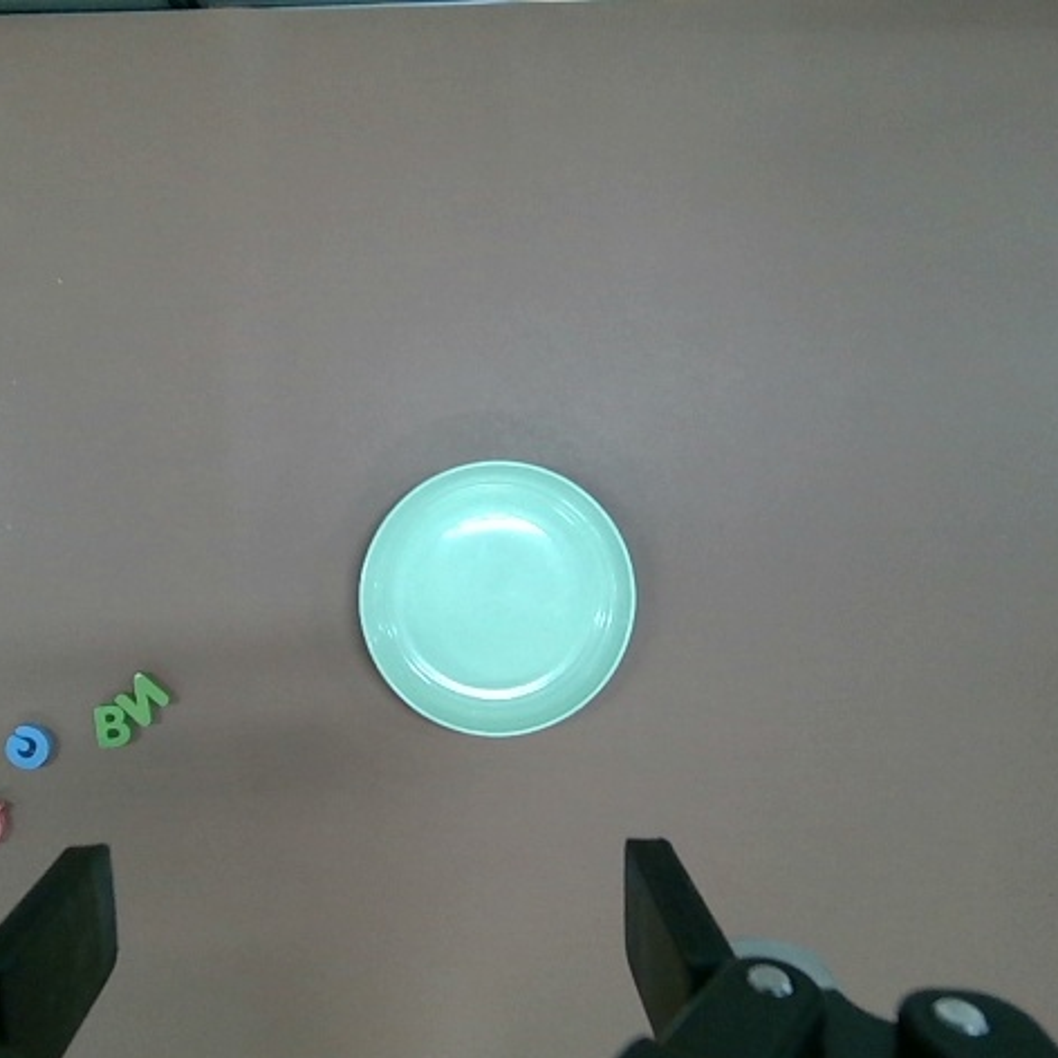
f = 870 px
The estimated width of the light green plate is 7.8 inches.
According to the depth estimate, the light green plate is 25.3 inches from the camera.
